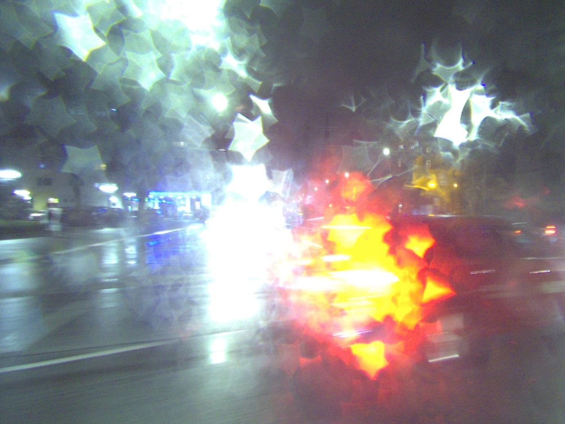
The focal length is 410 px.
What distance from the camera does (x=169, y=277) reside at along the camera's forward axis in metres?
9.66

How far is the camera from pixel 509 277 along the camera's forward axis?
14.0 feet

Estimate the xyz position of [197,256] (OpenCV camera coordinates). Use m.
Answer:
(-2.80, 1.44, 13.86)

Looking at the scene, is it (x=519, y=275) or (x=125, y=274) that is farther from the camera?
(x=125, y=274)

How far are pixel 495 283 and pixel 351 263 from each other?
177 centimetres

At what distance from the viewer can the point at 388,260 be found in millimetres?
3627

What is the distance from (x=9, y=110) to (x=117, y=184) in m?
23.6

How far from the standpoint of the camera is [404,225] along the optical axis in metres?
3.95

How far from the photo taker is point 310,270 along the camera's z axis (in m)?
4.06

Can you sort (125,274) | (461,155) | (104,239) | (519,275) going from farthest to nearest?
1. (461,155)
2. (104,239)
3. (125,274)
4. (519,275)

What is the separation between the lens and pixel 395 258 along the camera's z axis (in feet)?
12.1

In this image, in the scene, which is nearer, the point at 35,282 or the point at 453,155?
the point at 35,282

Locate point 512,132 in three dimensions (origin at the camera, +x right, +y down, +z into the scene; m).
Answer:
(30.41, -10.16, 51.24)

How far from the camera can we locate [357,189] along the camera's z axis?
6513mm

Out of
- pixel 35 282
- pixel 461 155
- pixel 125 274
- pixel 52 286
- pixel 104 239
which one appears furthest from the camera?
pixel 461 155

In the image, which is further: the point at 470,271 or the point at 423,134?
the point at 423,134

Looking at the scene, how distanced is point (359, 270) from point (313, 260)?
22.2 inches

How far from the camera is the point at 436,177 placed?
28.6 m

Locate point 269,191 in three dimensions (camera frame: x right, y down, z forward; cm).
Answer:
(-71, -111, 2349)

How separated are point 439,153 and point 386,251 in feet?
89.1

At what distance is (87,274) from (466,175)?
82.8 ft

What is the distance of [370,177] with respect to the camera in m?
5.99

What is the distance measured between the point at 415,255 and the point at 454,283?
1.60ft
